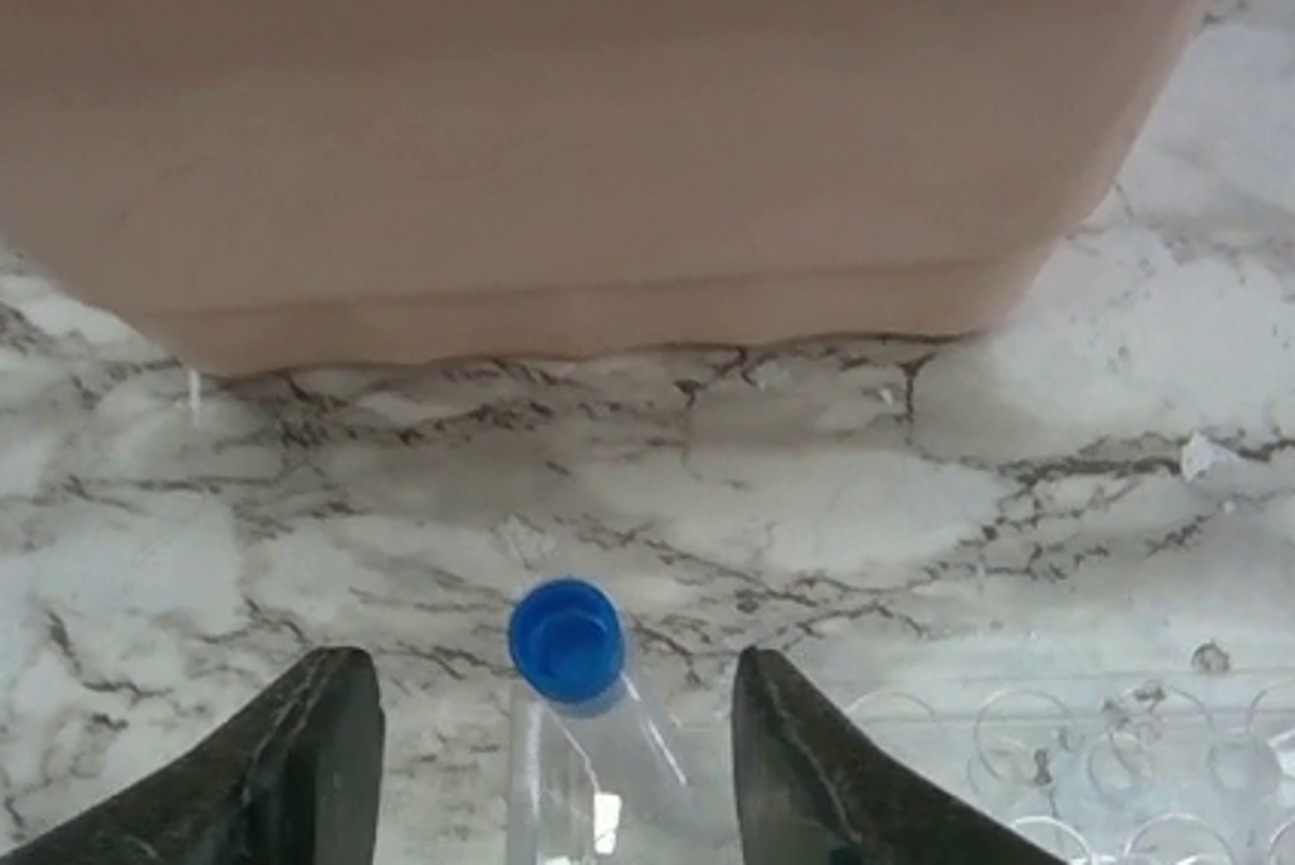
Width-wise, the blue cap seen at x=568, y=632 comes in at 1.4cm.
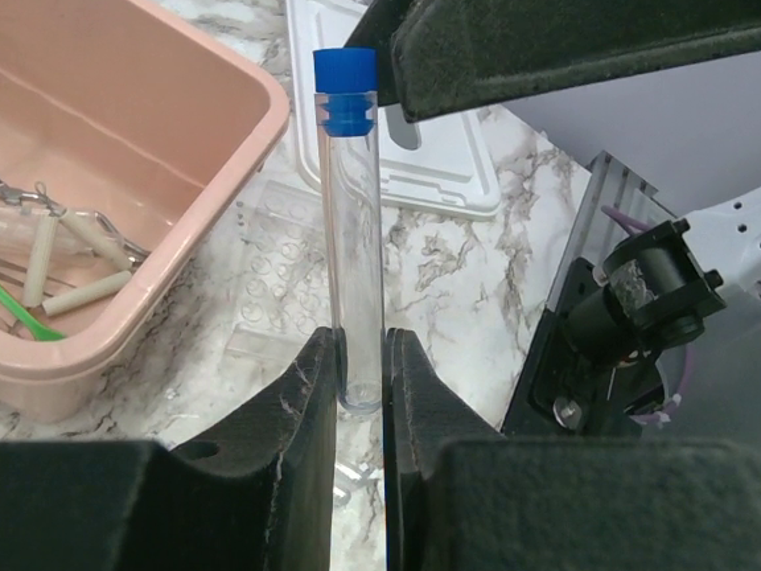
Width-wise, the small vial seen at x=349, y=180 comes in at 1.2cm.
